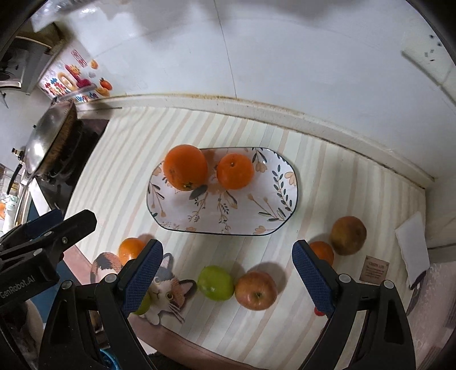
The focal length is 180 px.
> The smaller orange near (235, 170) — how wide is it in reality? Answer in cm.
6.1 centimeters
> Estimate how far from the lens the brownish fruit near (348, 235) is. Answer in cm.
21.1 centimeters
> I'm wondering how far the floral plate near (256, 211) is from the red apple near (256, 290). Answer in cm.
13.2 centimeters
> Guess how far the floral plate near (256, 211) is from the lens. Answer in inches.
11.6 inches
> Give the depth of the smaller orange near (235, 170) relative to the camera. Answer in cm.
27.4 centimeters
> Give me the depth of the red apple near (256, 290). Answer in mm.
208 millimeters
